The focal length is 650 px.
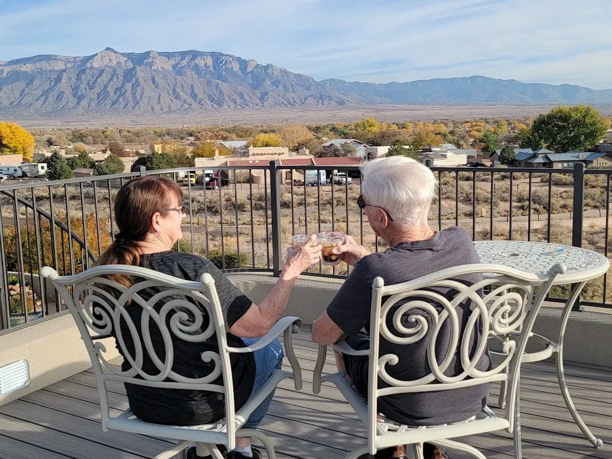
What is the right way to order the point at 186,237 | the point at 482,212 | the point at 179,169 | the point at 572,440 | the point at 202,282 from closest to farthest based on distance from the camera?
the point at 202,282
the point at 572,440
the point at 179,169
the point at 186,237
the point at 482,212

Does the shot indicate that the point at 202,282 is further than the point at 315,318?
No

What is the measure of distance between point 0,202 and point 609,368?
11.6 ft

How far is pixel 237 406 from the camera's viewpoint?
210 centimetres

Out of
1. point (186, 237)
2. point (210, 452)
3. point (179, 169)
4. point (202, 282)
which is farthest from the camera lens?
point (186, 237)

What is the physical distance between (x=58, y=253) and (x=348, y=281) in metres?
13.4

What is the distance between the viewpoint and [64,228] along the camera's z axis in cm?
451

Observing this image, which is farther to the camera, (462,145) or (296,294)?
(462,145)

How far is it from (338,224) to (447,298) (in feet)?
77.8

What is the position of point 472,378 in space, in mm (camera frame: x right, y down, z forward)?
(491, 443, 1993)

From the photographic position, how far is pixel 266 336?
2006 millimetres

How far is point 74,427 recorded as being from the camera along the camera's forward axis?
2.98 metres

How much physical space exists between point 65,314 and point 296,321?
82.2 inches

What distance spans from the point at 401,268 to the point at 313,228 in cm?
2277

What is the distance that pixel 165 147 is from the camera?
57852mm

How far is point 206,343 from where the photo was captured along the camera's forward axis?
78.9 inches

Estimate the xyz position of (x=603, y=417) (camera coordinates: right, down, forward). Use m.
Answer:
(1.35, 0.85, 3.09)

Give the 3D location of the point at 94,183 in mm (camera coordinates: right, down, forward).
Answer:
(-1287, -281, 3900)

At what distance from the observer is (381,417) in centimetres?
255

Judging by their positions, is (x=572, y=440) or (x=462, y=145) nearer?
(x=572, y=440)

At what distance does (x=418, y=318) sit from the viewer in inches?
72.6

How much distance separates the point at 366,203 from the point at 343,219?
23.4 metres

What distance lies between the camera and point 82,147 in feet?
203
